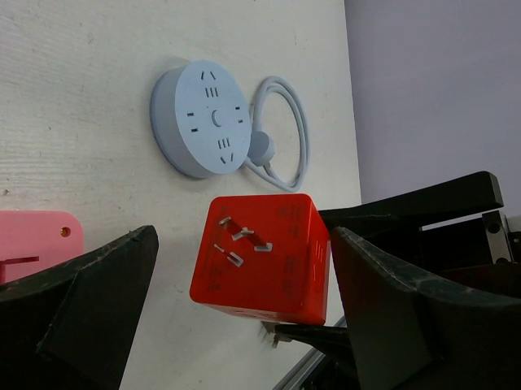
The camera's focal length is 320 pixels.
Check the distance from my fingertips to the red plug. Tell me briefly. My estimate: 18 mm.
